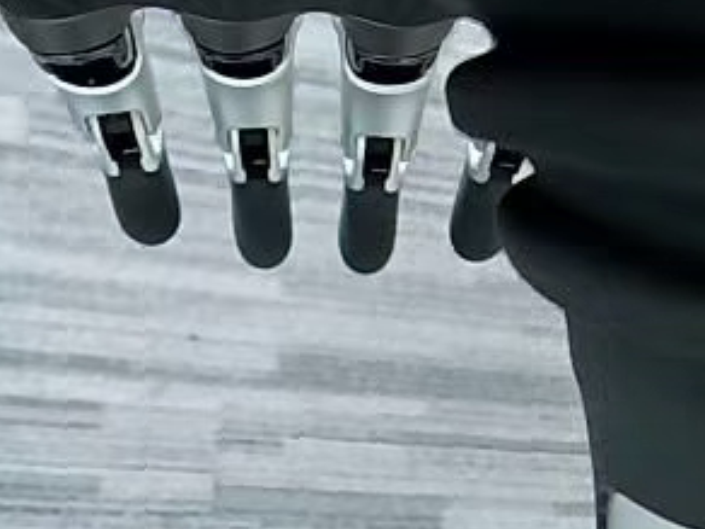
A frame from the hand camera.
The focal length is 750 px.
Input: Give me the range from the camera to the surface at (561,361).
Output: ~68.9 centimetres
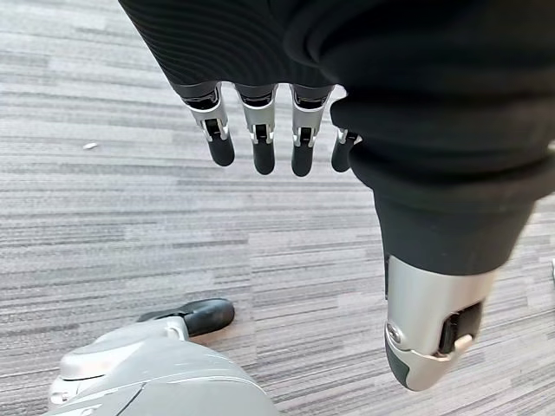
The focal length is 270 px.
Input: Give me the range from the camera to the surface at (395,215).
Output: ~5.9 centimetres
